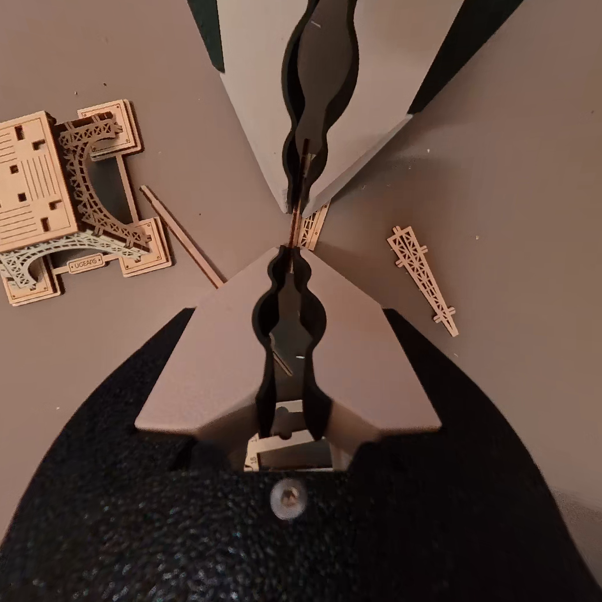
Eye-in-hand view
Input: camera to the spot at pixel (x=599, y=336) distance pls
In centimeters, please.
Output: Its depth is about 16.4 centimeters.
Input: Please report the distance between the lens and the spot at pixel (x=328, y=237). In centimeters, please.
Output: About 15.6 centimeters from the camera.
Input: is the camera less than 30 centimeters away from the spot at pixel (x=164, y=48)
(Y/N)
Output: Y
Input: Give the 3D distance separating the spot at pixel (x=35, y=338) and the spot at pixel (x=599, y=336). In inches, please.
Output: It comes to 11.3 inches.
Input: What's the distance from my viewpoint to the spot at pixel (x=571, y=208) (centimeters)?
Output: Roughly 15.7 centimeters from the viewpoint.
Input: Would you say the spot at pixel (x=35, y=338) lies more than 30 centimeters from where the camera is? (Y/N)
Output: N
